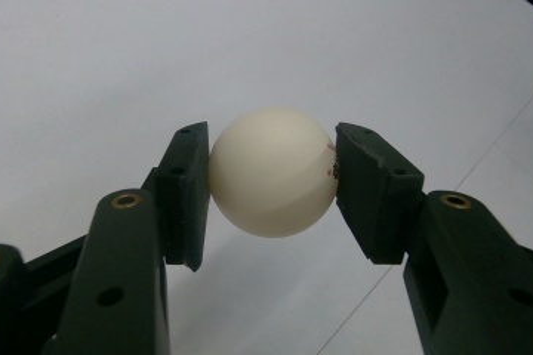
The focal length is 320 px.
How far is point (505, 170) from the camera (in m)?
0.24
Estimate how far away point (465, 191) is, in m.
0.22
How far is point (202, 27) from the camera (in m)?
0.24
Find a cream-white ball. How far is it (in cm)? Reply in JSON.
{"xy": [273, 172], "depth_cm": 10.1}
